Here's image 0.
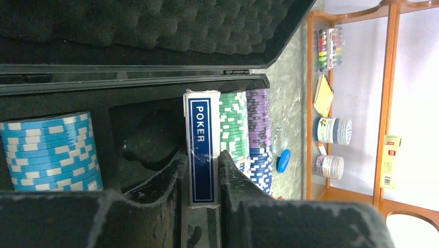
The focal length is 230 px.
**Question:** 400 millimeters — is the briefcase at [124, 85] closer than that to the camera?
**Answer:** yep

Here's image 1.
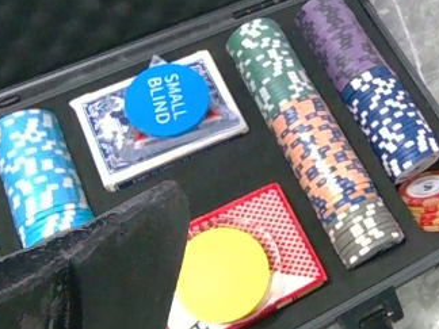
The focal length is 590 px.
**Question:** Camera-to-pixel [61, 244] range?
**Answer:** 111 millimeters

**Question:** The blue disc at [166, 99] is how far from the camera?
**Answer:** 365 millimeters

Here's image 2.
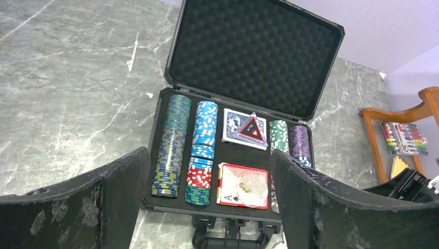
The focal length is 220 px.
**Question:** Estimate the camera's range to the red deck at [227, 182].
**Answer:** 368 millimeters

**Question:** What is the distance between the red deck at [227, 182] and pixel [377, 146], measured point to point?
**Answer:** 487 millimeters

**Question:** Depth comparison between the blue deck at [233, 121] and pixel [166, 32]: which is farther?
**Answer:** pixel [166, 32]

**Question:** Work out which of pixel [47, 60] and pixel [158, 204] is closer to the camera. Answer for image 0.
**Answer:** pixel [158, 204]

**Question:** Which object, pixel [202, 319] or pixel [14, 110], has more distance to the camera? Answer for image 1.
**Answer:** pixel [14, 110]

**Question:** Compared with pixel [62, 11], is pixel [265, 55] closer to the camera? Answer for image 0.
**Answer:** nope

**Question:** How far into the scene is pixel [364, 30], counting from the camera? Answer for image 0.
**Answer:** 604 millimeters

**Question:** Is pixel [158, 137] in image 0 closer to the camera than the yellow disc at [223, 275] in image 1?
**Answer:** yep

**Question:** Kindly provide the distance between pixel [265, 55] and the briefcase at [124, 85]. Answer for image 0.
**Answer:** 186 millimeters

